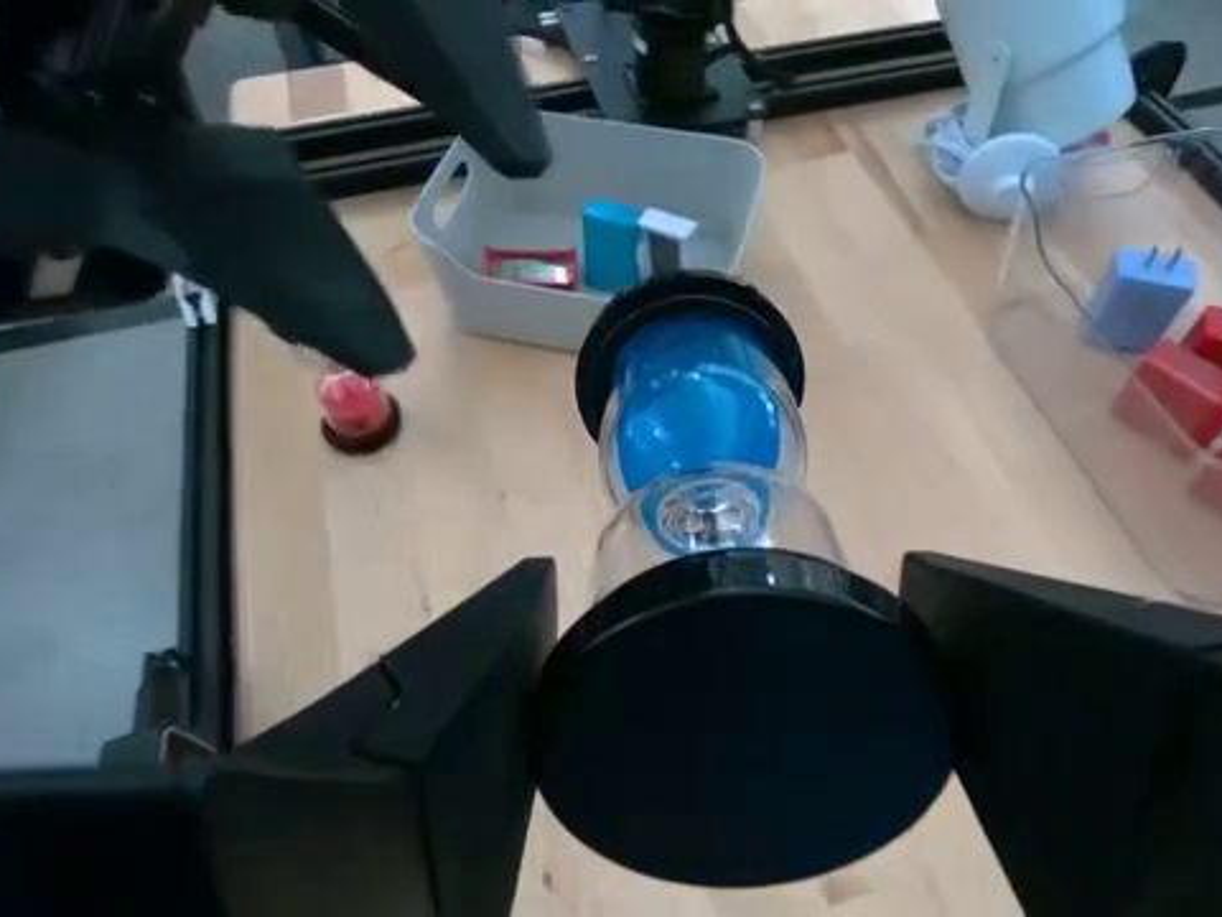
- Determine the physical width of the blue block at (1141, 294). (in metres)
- About 0.048m.
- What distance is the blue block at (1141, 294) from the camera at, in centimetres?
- About 49.5cm.
